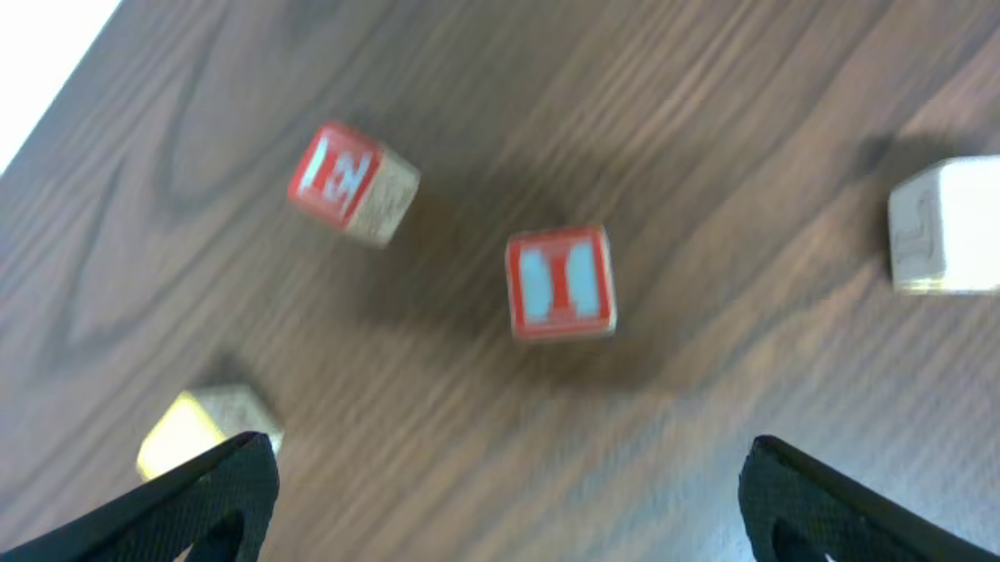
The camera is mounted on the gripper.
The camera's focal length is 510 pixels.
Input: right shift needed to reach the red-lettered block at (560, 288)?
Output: Yes.
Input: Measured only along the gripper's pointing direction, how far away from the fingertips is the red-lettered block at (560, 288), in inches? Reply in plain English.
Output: The forward offset of the red-lettered block at (560, 288) from the gripper's fingertips along the approach axis is 2.5 inches.
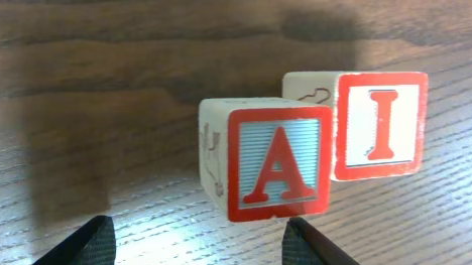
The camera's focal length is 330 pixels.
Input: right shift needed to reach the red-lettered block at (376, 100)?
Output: Yes.
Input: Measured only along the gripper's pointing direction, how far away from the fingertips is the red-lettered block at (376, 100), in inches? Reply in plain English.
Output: The forward offset of the red-lettered block at (376, 100) from the gripper's fingertips along the approach axis is 0.5 inches.
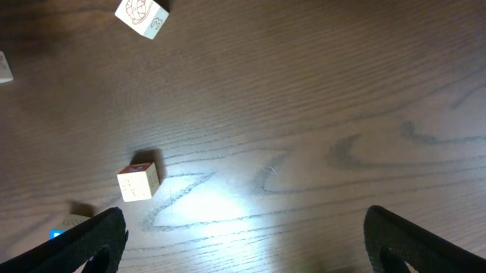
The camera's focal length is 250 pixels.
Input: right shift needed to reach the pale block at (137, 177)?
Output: No.
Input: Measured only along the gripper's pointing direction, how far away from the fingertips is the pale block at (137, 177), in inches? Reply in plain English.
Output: The forward offset of the pale block at (137, 177) from the gripper's fingertips along the approach axis is 5.2 inches.
